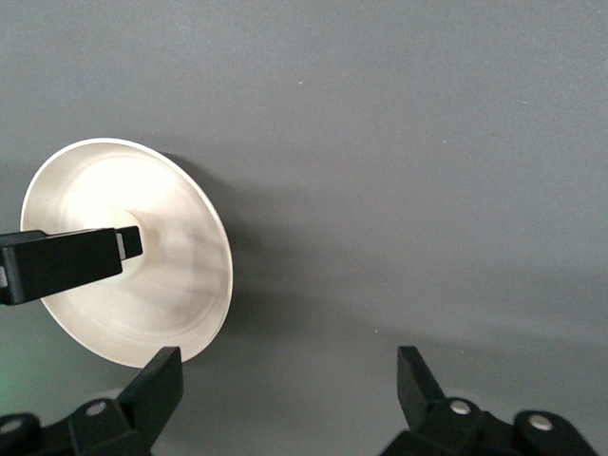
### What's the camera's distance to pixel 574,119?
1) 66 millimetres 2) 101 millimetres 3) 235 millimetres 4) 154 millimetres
3)

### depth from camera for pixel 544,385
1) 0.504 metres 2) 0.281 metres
2)

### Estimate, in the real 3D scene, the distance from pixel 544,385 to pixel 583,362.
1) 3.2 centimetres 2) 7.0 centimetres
1)

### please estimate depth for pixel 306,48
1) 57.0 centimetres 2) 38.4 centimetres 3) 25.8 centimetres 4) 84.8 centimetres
3)

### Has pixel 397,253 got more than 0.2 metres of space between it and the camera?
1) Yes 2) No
1)

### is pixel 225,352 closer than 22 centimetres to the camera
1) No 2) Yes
1)

